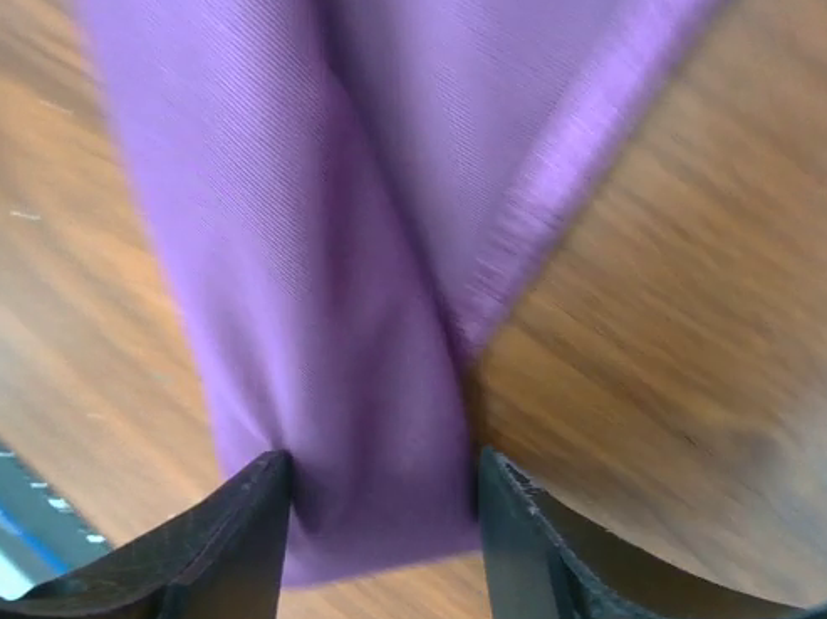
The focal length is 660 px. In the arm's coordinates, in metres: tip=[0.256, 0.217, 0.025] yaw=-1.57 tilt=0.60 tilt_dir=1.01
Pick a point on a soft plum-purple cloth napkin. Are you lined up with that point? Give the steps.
Soft plum-purple cloth napkin: at (363, 153)
Going straight down, the gripper lands at: (383, 465)
Error right in the picture ≈ -0.010 m
Error up in the picture ≈ 0.066 m
Picture right, in the arm's axes = (cos(yaw), sin(yaw)) = (cos(-1.57), sin(-1.57)) = (0.001, -1.000)
Picture up, in the arm's axes = (-sin(yaw), cos(yaw)) = (1.000, 0.001)
Move = error right * picture right + error up * picture up = -0.010 * (0.001, -1.000) + 0.066 * (1.000, 0.001) = (0.066, 0.010) m
Goal = tip + move = (0.256, 0.217) + (0.066, 0.010) = (0.322, 0.227) m
Length of the move = sqrt(0.066^2 + 0.010^2) = 0.067 m
Lined up (within 0.02 m)? 0.067 >= 0.02, so no
